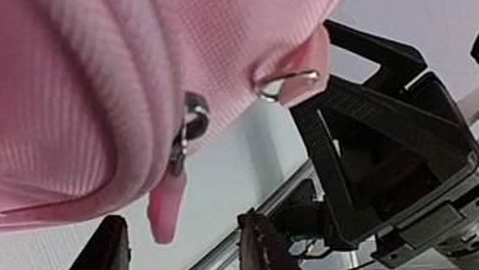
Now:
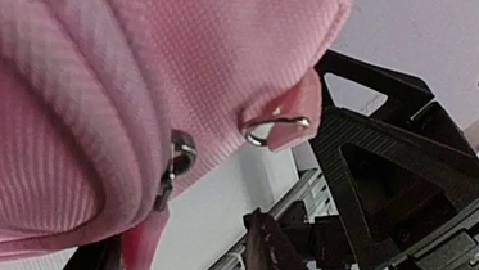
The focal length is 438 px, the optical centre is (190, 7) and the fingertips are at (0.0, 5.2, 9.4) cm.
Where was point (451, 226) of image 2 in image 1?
[435, 197]
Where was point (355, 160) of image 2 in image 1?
[348, 129]
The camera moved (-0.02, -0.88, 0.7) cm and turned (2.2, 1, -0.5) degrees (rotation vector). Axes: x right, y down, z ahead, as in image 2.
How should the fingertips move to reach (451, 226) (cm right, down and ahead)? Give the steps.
In image 1: (435, 197)
Lens distortion: too large to triangulate
Depth ≈ 14.2 cm
Right of the camera ≈ 10.7 cm
Down from the camera ≈ 9.0 cm
Offset = (right, down, depth) - fingertips = (10.7, 9.0, 14.2) - (0.0, 5.2, 9.4) = (10.7, 3.8, 4.8) cm
Between the fingers? no
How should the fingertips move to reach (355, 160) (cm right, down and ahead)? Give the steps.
In image 1: (348, 129)
Lens distortion: too large to triangulate
Depth ≈ 16.6 cm
Right of the camera ≈ 6.8 cm
Down from the camera ≈ 6.3 cm
Offset = (right, down, depth) - fingertips = (6.8, 6.3, 16.6) - (0.0, 5.2, 9.4) = (6.8, 1.1, 7.2) cm
Between the fingers? no
